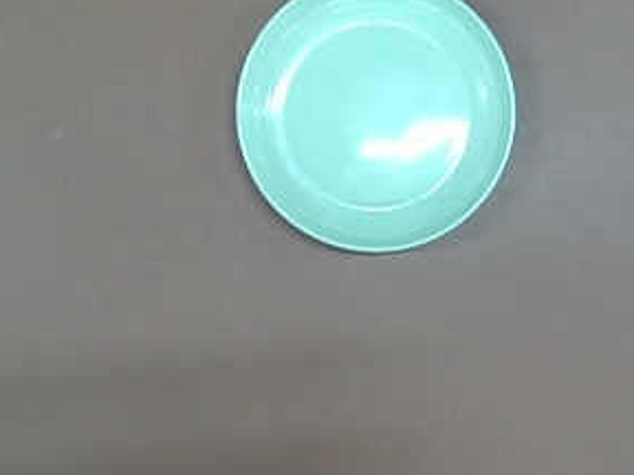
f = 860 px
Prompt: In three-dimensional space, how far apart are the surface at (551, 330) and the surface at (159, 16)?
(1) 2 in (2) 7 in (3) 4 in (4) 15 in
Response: 4

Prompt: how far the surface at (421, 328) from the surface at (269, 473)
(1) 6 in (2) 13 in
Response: 1

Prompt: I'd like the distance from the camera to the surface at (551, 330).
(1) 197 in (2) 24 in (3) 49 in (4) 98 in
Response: 2

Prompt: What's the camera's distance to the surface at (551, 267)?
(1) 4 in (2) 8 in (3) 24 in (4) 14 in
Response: 3

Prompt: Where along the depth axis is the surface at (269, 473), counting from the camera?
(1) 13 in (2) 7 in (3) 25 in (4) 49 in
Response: 3

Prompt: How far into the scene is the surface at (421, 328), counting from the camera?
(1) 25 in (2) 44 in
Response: 1

